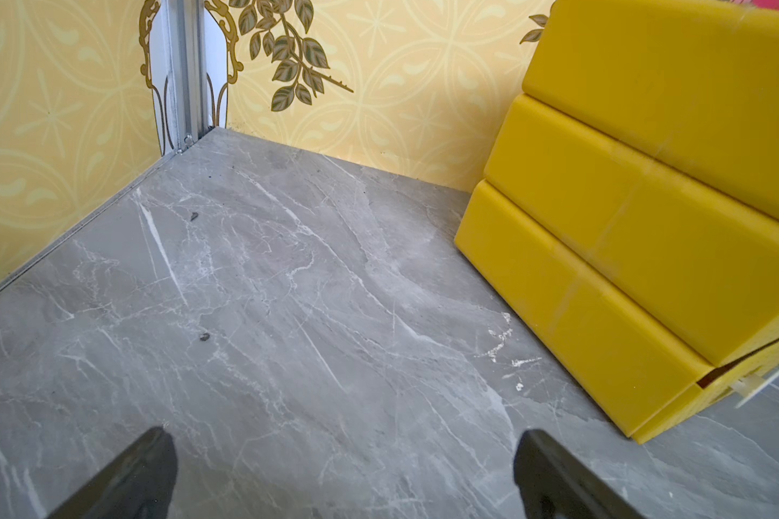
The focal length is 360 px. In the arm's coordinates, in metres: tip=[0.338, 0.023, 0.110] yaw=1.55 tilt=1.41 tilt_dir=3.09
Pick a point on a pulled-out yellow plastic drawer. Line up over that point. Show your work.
Pulled-out yellow plastic drawer: at (733, 278)
Where the gripper would land: below the image
Gap right in the image ≈ 0.202 m
Gap up in the image ≈ 0.091 m
Image right, in the arm's axes = (cos(yaw), sin(yaw)) = (cos(1.55), sin(1.55)) = (0.021, 1.000)
Image up, in the arm's axes = (-sin(yaw), cos(yaw)) = (-1.000, 0.021)
Move = gap right · image right + gap up · image up = 0.202 · (0.021, 1.000) + 0.091 · (-1.000, 0.021) = (-0.087, 0.204) m
Target = tip + move = (0.338, 0.023) + (-0.087, 0.204) = (0.251, 0.227) m
Distance to move = √((-0.087)² + 0.204²) = 0.222 m
Lined up already (within 0.02 m)? 0.222 ≥ 0.02, so no
